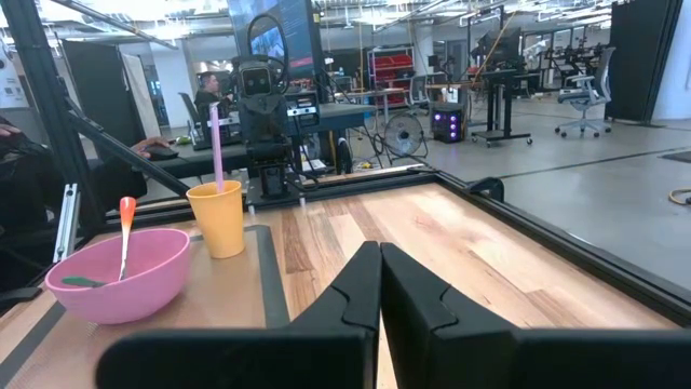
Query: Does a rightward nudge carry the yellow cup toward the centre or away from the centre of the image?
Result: toward the centre
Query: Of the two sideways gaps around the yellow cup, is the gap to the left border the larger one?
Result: no
